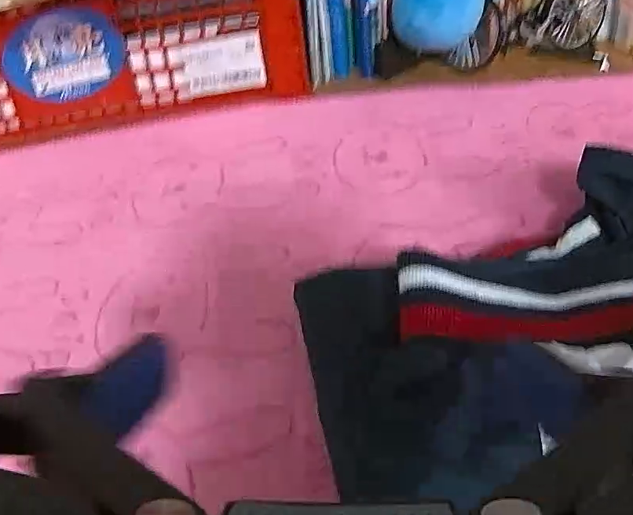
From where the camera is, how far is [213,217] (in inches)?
12.78

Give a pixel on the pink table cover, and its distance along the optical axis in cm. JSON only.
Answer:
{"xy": [108, 242], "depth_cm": 32.0}

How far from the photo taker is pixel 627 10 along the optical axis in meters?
0.41

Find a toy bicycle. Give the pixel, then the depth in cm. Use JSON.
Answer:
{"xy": [547, 5], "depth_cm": 41.2}

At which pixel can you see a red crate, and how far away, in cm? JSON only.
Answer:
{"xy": [85, 60], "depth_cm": 38.6}

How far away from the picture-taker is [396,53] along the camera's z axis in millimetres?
409

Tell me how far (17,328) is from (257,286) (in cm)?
13.1

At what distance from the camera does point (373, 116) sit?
1.252ft

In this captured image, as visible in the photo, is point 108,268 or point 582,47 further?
point 582,47

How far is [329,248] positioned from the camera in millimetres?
299

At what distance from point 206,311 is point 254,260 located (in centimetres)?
3.8

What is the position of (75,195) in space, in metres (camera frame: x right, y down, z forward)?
(-0.155, -0.037, 0.354)

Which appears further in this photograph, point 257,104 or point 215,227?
point 257,104

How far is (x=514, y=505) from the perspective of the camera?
6.3 centimetres

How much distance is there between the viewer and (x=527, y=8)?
1.355 ft

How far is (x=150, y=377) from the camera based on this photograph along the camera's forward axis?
12.9 centimetres

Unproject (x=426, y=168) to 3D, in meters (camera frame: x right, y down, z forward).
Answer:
(0.065, -0.052, 0.338)

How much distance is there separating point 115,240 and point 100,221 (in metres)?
0.02

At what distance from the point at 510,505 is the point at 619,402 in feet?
0.11

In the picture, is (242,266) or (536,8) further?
(536,8)
